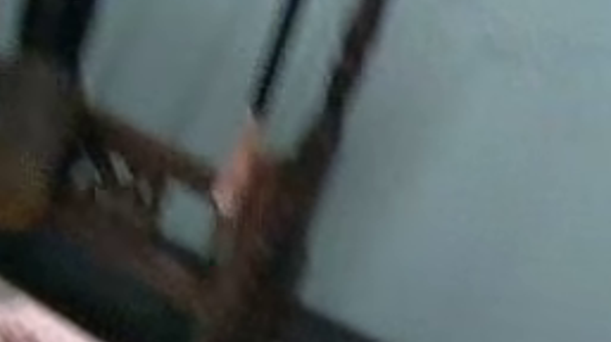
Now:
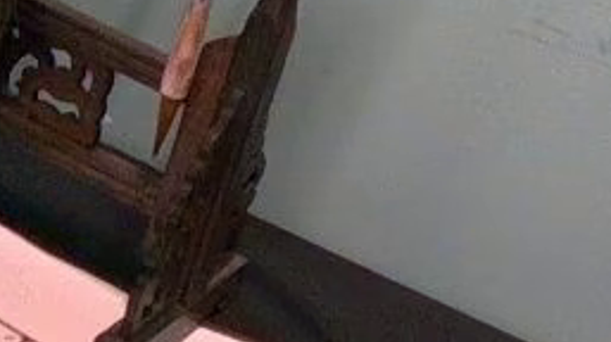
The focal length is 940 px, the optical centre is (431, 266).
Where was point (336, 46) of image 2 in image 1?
[377, 143]
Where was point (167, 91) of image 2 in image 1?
[220, 205]
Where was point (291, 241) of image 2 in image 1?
[332, 328]
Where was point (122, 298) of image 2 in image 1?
out of view
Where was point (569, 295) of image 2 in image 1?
out of view
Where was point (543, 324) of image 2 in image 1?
out of view
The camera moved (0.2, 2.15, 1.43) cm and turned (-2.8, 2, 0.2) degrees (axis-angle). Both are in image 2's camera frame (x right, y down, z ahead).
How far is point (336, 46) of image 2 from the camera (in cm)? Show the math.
In image 1: (377, 143)
Lens distortion: small
Corrected for the turn = (377, 143) rotated by (2.8, -2, -0.2) degrees = (343, 96)
Disparity in y = 96 - 46 = 50 px
Pixels from centre = 96 - 266 = -170 px
Depth = (focal length * move down - pixels from centre * move ahead) / disparity = (940 * 2.15 - (-170) * 1.43) / 50 = (2021 - (-243.1)) / 50 = 2264.1 / 50 = 45.3 cm
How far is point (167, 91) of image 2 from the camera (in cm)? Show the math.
In image 1: (220, 205)
Lens distortion: small
Corrected for the turn = (220, 205) rotated by (2.8, -2, -0.2) degrees = (184, 159)
Disparity in y = 159 - 91 = 68 px
Pixels from centre = 159 - 266 = -107 px
Depth = (focal length * move down - pixels from centre * move ahead) / disparity = (940 * 2.15 - (-107) * 1.43) / 68 = (2021 - (-153.01)) / 68 = 2174.01 / 68 = 32.0 cm
